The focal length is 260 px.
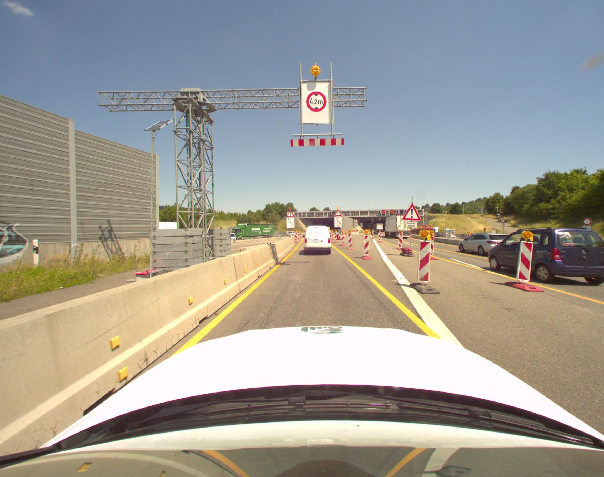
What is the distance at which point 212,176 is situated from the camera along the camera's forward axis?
10894 millimetres

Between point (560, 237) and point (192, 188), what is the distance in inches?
504

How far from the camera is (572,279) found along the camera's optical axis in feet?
20.9

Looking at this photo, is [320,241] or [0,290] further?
[320,241]

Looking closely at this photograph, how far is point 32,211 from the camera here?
995cm

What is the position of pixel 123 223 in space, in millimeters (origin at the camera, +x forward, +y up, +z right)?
(13063, 730, -8675)

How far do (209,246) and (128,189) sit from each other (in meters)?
5.93

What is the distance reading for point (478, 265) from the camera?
10958 mm

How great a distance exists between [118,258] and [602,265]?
1725cm

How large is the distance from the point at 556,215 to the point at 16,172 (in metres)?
72.4

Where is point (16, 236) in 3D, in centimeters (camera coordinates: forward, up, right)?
(962, 8, -992)

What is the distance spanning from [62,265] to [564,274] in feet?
49.2

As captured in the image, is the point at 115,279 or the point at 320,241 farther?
the point at 320,241

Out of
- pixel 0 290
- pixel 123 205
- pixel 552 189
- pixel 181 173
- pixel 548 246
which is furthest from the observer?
pixel 552 189

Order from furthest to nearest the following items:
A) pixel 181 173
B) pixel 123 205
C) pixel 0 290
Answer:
pixel 123 205
pixel 181 173
pixel 0 290

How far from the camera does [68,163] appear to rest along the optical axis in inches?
432

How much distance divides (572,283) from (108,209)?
687 inches

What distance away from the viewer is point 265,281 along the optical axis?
25.8 feet

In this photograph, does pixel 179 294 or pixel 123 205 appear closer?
pixel 179 294

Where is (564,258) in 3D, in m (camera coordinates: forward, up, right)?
(6.60, -0.56, 7.26)

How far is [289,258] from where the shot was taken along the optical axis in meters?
14.0

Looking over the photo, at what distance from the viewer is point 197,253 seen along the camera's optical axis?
8.67 m

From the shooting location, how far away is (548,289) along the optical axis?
6.31 meters
